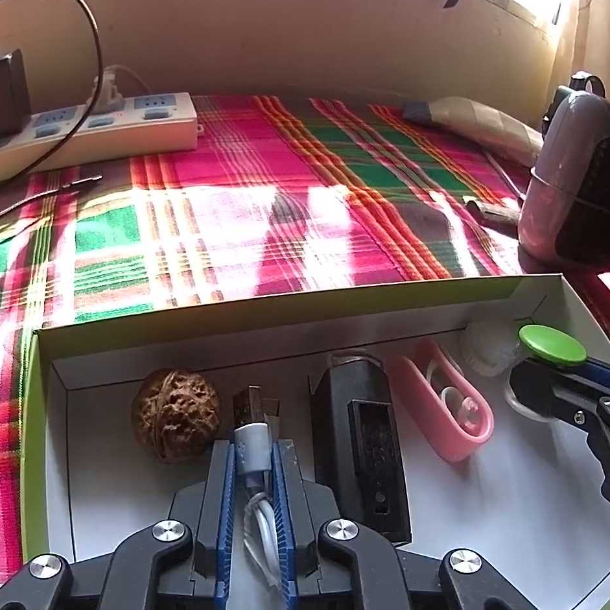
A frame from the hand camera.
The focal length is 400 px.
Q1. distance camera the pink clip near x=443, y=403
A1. approx. 130 millimeters

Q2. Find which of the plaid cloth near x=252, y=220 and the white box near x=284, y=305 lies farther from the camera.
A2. the plaid cloth

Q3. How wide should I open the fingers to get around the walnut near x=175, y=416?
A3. approx. 28 millimeters

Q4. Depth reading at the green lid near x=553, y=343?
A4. approx. 131 millimeters

